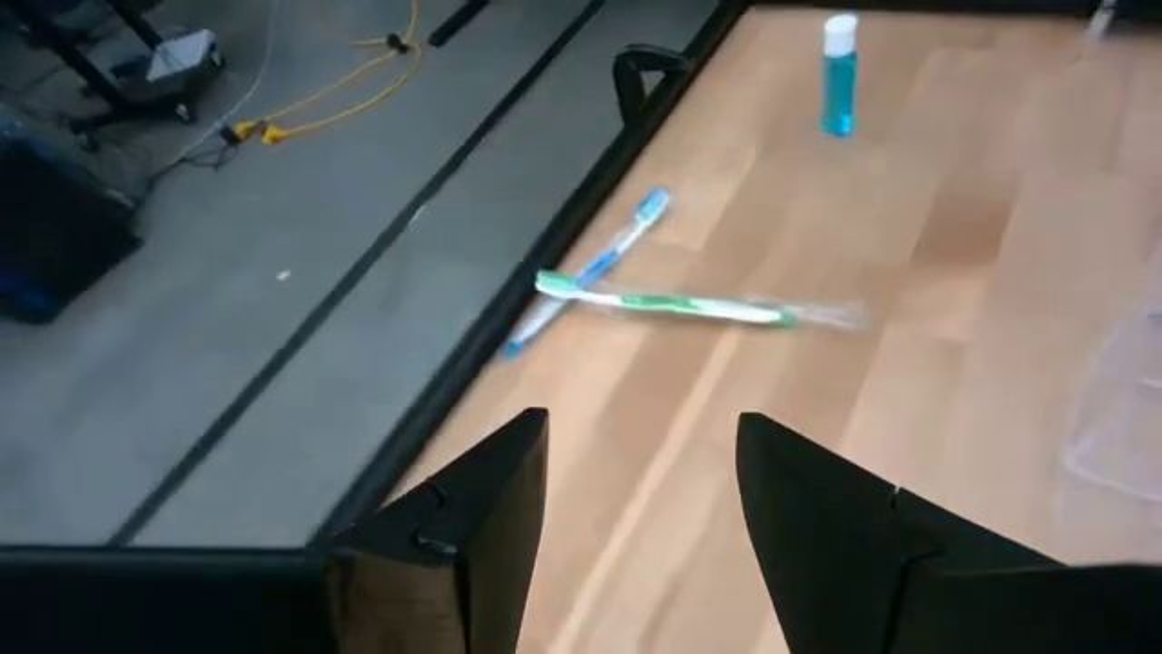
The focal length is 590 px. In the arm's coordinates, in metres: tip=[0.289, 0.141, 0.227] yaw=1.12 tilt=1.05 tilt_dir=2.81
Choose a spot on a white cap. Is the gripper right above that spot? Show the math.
White cap: at (841, 26)
Going straight down, the gripper lands: below the picture
Offset right in the picture ≈ 0.153 m
Offset up in the picture ≈ 0.385 m
Picture right, in the arm's axes = (cos(yaw), sin(yaw)) = (cos(1.12), sin(1.12)) = (0.436, 0.900)
Picture up, in the arm's axes = (-sin(yaw), cos(yaw)) = (-0.900, 0.436)
Move = offset right · picture right + offset up · picture up = 0.153 · (0.436, 0.900) + 0.385 · (-0.900, 0.436) = (-0.280, 0.306) m
Goal = tip + move = (0.289, 0.141) + (-0.280, 0.306) = (0.009, 0.447) m
Distance to move = √((-0.280)² + 0.306²) = 0.415 m
Lined up (within 0.02 m)? 0.415 ≥ 0.02, so no
